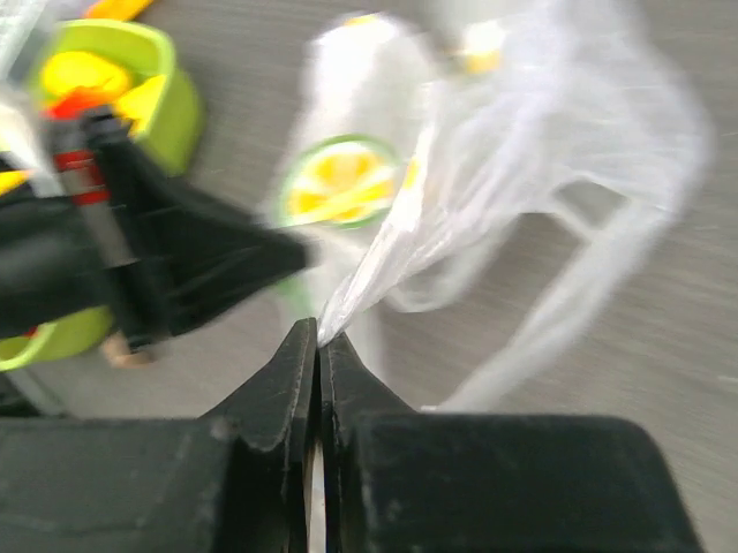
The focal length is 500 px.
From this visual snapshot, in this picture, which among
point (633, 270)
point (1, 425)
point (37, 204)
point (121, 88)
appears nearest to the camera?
point (1, 425)

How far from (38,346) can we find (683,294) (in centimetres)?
48.4

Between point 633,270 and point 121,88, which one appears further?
point 121,88

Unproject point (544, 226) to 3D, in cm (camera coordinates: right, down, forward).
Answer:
(12.0, -3.5, 35.5)

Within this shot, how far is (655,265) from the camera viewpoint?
0.324 meters

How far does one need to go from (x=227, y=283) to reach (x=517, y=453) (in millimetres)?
220

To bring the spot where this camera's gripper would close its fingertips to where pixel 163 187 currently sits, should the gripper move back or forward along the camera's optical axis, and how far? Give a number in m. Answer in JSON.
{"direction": "forward", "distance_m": 0.048}

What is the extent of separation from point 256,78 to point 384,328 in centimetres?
29.8

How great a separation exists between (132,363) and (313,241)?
0.931 ft

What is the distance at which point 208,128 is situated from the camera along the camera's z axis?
1.667 feet

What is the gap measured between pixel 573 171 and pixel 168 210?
0.893ft

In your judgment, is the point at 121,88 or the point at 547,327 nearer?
the point at 547,327

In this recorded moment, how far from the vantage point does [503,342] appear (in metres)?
0.344

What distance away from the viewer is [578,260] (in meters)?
0.341

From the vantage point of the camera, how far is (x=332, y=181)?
0.794 feet

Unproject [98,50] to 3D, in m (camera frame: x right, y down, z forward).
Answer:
(-0.305, -0.256, 0.536)

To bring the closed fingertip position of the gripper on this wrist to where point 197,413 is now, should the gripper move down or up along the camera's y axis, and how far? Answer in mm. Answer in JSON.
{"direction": "down", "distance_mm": 101}

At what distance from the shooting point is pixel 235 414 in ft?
0.261

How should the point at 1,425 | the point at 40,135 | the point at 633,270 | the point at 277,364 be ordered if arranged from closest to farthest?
the point at 1,425 → the point at 277,364 → the point at 40,135 → the point at 633,270

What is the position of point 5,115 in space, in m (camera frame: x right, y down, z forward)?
(-0.122, -0.054, 0.156)

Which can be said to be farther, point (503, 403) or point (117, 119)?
point (503, 403)

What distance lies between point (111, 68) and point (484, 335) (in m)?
0.487

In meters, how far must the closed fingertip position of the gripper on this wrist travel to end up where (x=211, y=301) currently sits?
0.106

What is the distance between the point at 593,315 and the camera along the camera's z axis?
0.329 meters

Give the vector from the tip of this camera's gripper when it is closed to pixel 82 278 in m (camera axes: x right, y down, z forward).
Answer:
(-0.100, -0.017, 0.043)

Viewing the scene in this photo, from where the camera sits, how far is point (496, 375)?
1.117 feet

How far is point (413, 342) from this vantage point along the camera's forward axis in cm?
36.7
